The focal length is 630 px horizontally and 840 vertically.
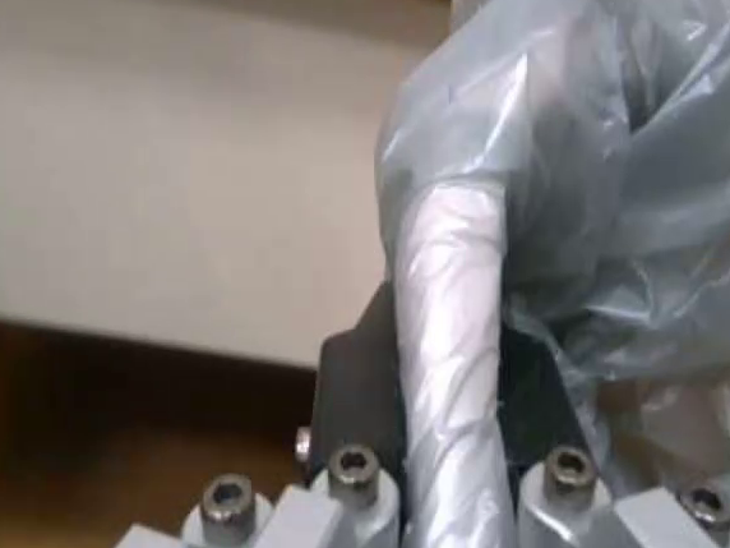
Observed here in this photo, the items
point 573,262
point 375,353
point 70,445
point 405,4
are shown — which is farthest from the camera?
point 70,445

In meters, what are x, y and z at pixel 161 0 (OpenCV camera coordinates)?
(-0.080, -0.081, 0.248)

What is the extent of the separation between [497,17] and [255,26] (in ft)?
0.466

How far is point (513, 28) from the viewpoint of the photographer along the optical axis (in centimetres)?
13.1

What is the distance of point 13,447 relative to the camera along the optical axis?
20.59 inches

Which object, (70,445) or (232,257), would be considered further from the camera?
(70,445)

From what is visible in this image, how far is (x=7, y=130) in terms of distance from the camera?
26.7cm

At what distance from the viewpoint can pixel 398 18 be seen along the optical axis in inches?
9.85

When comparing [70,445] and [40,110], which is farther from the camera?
[70,445]

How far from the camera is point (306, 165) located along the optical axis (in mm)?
273

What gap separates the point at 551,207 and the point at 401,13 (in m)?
0.131

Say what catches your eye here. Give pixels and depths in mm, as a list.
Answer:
- garbage bag [452, 282]: 111 mm

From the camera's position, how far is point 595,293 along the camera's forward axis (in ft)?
0.525

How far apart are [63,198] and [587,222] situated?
0.230 m

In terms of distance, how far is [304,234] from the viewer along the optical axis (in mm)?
286

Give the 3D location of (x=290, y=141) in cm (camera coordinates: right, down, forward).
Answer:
(-3.2, -4.3, 27.0)

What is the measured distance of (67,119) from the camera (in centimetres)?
26.5

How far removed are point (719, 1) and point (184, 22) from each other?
0.629 ft
